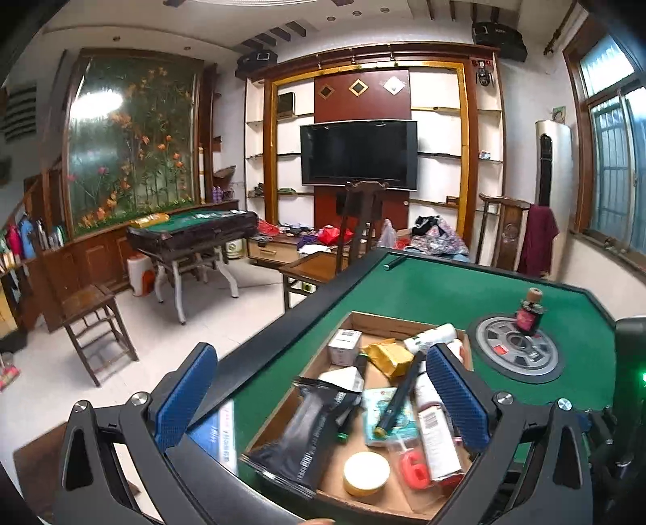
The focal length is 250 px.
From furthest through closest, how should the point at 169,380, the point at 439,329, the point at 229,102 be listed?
the point at 229,102, the point at 439,329, the point at 169,380

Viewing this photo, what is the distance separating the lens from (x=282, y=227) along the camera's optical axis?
9.470 feet

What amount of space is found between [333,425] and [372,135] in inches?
92.82

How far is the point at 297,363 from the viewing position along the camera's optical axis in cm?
34.2

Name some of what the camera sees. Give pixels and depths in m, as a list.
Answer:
- shallow cardboard tray [387,320]: 0.386 m
- gold packet [389,357]: 0.301 m
- yellow-lidded jar [365,473]: 0.154 m
- black foil pouch [306,440]: 0.170 m

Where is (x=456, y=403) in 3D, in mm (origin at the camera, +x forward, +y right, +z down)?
(73, 50, 49)

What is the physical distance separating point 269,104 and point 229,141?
85.0 centimetres

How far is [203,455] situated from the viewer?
18.2 cm

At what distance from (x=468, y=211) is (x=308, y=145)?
1.700m

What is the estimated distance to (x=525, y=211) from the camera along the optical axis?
1010 millimetres

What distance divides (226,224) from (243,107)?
215.8 centimetres

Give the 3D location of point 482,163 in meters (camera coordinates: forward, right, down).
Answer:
(1.724, 1.433, -0.966)

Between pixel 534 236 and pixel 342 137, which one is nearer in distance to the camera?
pixel 534 236

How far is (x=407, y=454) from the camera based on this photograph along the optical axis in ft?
0.588

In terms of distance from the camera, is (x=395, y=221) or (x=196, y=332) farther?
(x=395, y=221)

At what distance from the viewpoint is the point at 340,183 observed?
235.9 cm

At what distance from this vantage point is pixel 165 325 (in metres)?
1.605

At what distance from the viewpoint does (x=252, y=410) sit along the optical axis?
257mm
